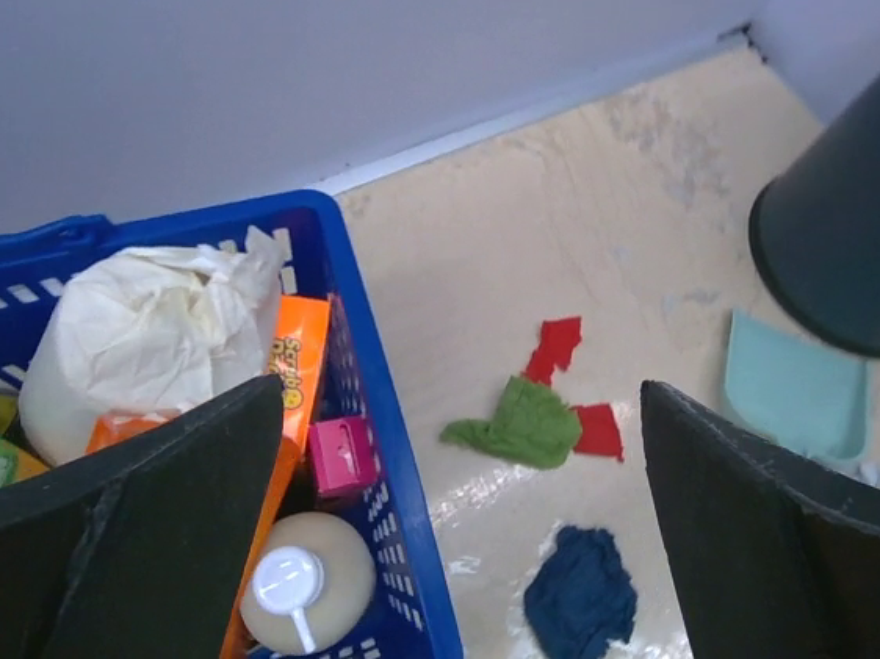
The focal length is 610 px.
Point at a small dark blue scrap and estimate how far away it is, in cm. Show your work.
Pixel: (581, 597)
Edges: (525, 592), (634, 592)
Apparent size = 634 - 525 = 109 px
True size: about 8.6 cm
Distance = focal length * true size / apparent size = 610 * 8.6 / 109 = 48.1 cm
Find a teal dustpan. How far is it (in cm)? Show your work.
Pixel: (797, 392)
Edges: (727, 365), (868, 422)
Apparent size = sqrt((868 - 727)^2 + (422 - 365)^2) = 152 px
True size: about 13.6 cm
Distance = focal length * true size / apparent size = 610 * 13.6 / 152 = 54.6 cm
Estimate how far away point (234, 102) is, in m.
0.495
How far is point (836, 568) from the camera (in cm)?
6.3
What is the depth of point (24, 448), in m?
0.338
